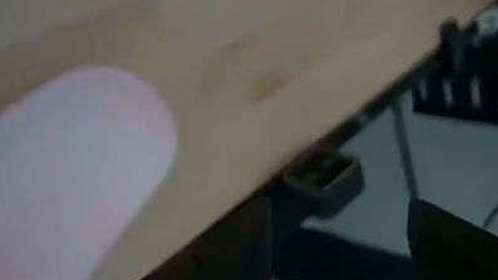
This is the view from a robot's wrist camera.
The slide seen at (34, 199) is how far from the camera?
About 21.5 centimetres.
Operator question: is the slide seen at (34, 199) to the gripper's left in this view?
Yes.
